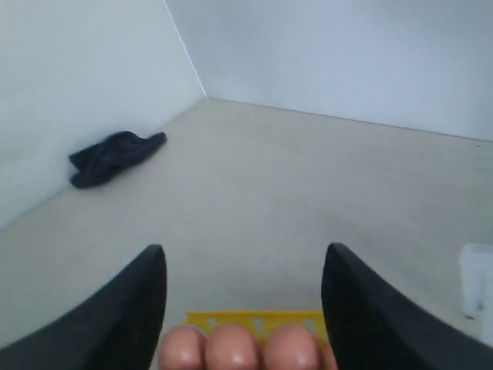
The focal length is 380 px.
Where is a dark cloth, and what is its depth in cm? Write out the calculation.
Position in the image: (116, 157)
Edges: (71, 177), (163, 131)
Size in the image = √((163 - 71)² + (177 - 131)²) = 103 px
Physical size ≈ 21.3 cm
Distance = focal length × physical size / size in the image = 380 × 21.3 / 103 = 78.6 cm
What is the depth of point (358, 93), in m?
0.572
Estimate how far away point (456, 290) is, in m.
0.336
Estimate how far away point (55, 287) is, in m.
0.550
